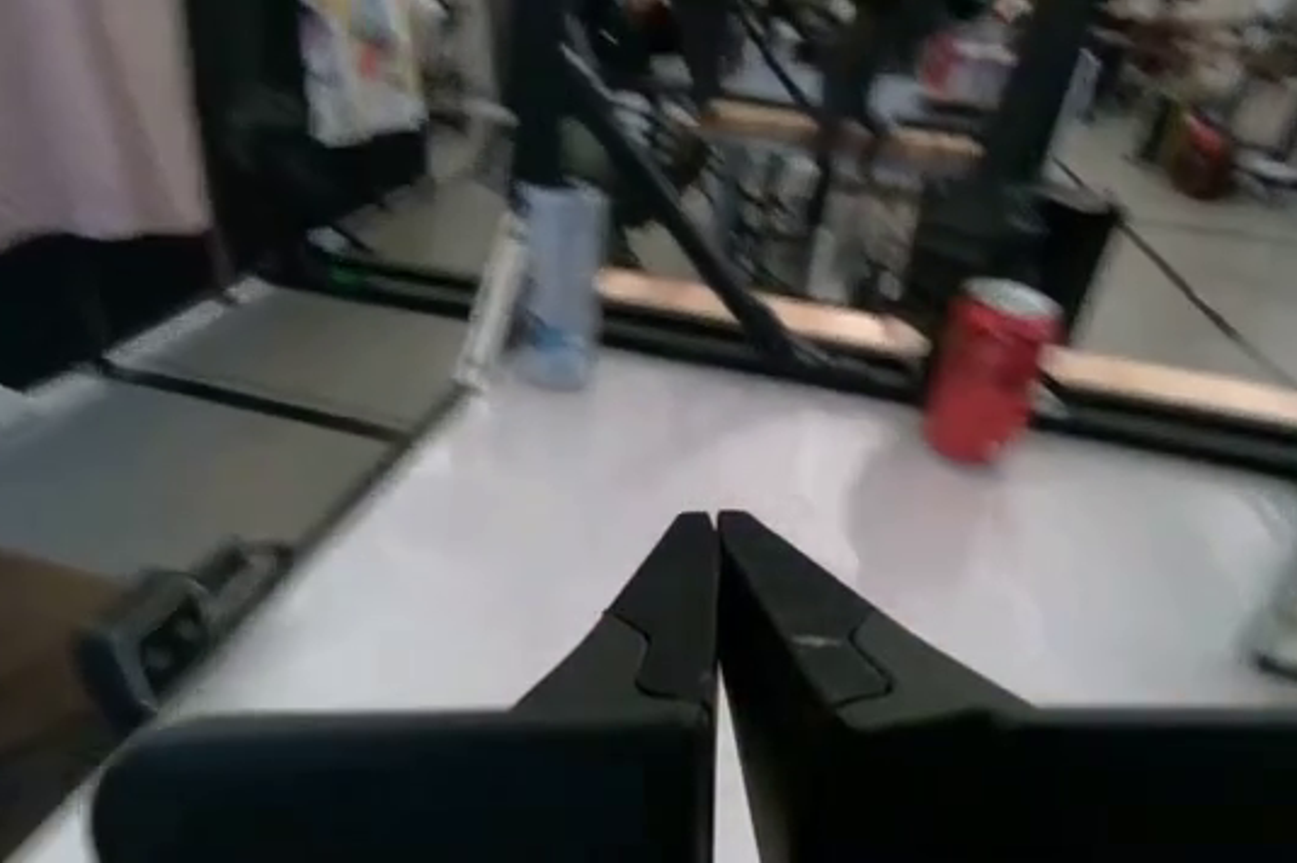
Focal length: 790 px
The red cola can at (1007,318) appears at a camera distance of 52 centimeters.
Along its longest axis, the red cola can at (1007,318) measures 14 centimeters.
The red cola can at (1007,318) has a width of 7 centimeters.
